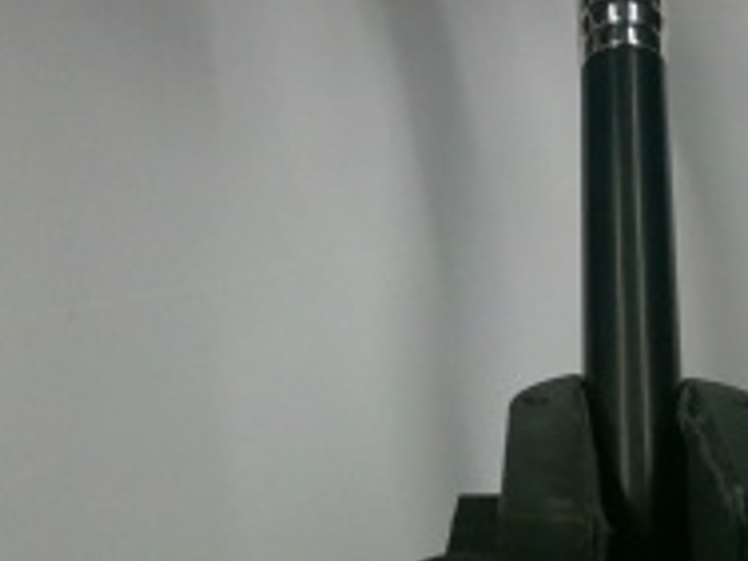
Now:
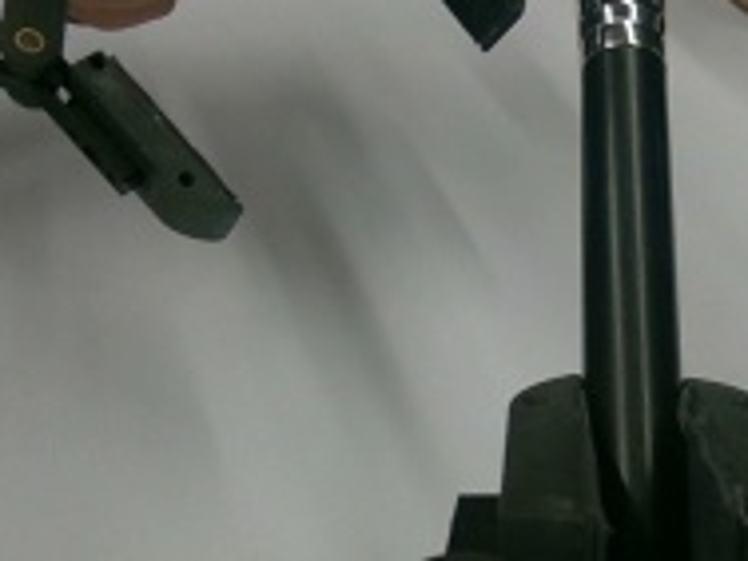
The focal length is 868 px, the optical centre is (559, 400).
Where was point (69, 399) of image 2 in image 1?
[130, 68]
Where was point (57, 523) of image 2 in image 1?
[104, 198]
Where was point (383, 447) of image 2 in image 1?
[456, 186]
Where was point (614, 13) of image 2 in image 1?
moved
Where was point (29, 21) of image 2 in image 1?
moved
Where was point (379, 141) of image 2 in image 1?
out of view
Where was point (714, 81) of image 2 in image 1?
out of view
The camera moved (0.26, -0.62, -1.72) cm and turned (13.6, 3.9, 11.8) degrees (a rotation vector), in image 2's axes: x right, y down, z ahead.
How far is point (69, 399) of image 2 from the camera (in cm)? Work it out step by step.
Match in image 1: (130, 68)
Lens distortion: small
Without the rotation = (130, 68) rotated by (-13.6, -3.9, -11.8) degrees = (39, 376)
Disparity in x = 39 − 69 = -30 px
Pixels from centre = 39 − 559 = -520 px
Depth = (focal length × move right − pixels from centre × move ahead) ÷ disparity = (868 × 0.26 − (-520) × (-1.72)) ÷ (-30) = (225.68 − 894.4) ÷ (-30) = -668.72 ÷ (-30) = 22.3 cm
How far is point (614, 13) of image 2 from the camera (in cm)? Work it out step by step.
Match in image 1: it moved, so can't triangulate
Depth by eye ≈ 12.0 cm
